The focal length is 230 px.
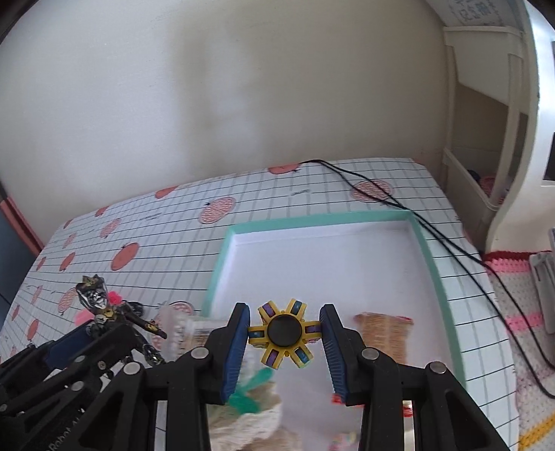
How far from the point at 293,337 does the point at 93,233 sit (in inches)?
24.88

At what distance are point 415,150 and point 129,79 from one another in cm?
68.4

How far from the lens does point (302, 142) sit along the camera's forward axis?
1.564ft

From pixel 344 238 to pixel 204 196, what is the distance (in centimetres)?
29.0

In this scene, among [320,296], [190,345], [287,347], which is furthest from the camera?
[320,296]

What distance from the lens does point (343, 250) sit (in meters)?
0.26

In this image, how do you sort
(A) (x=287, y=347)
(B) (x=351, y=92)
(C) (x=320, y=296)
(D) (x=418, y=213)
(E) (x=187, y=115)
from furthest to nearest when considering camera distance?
(E) (x=187, y=115)
(B) (x=351, y=92)
(D) (x=418, y=213)
(C) (x=320, y=296)
(A) (x=287, y=347)

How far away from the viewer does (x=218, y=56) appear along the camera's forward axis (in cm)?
36.9

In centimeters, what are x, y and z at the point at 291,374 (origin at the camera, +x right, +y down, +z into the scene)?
(1.2, 12.8, 17.1)

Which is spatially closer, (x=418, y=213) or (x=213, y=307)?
(x=213, y=307)

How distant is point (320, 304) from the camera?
8.60 inches

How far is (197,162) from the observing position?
53.8 centimetres

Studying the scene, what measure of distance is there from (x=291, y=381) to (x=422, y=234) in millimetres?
199

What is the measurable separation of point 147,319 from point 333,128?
18.57 inches

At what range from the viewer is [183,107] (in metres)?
0.45

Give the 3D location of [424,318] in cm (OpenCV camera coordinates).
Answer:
(14.0, 8.4, 17.6)

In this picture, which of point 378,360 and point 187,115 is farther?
point 187,115

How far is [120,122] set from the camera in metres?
0.47

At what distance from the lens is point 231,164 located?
53.3 cm

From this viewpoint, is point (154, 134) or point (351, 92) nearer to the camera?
point (351, 92)

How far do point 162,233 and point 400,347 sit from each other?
39.7 cm

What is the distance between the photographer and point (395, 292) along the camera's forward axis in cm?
20.6

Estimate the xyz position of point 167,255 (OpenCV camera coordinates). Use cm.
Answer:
(-17.3, 4.4, 33.5)
